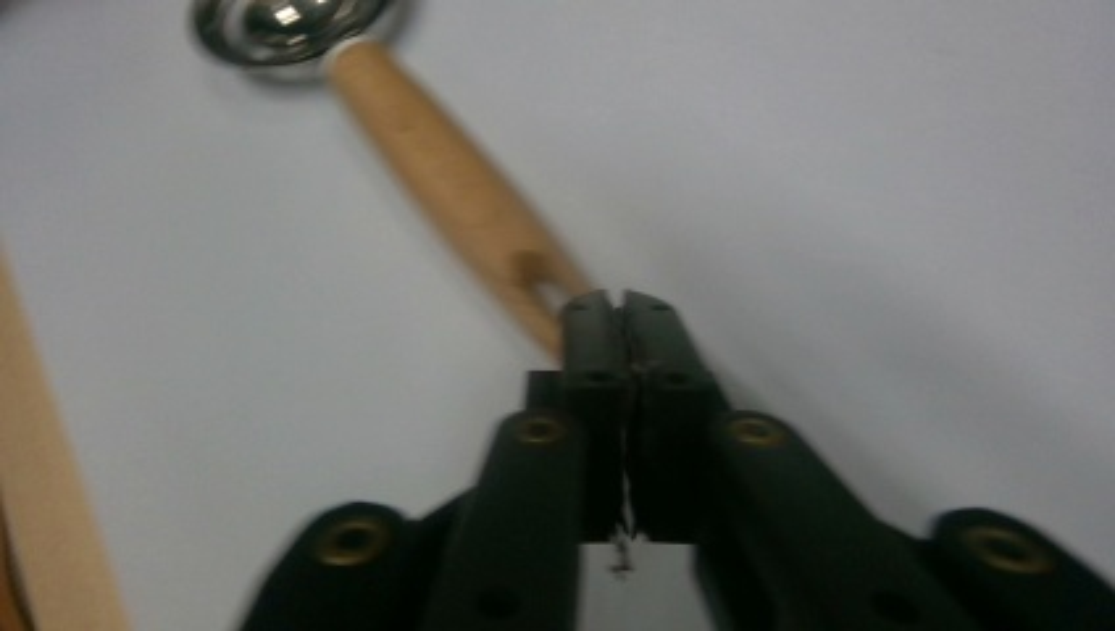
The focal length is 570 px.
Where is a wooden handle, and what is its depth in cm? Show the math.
Pixel: (477, 211)
Endpoints: (430, 215), (490, 165)
Span in pixels = sqrt((490 - 430)**2 + (215 - 165)**2) = 78 px
Physical span ~ 2.0 cm
Distance = focal length * physical span / span in pixels = 570 * 2.0 / 78 = 14.6 cm
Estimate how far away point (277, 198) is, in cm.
17.2
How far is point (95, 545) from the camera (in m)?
0.132
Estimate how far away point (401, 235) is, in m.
0.159
